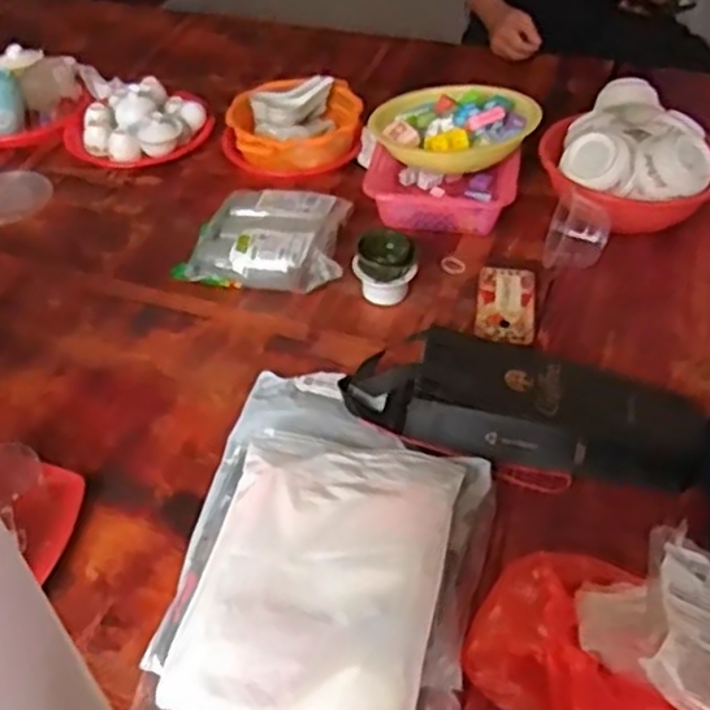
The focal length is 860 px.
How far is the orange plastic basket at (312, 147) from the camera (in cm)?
144.1
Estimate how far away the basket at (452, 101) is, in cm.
131.1
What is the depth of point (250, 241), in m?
1.205
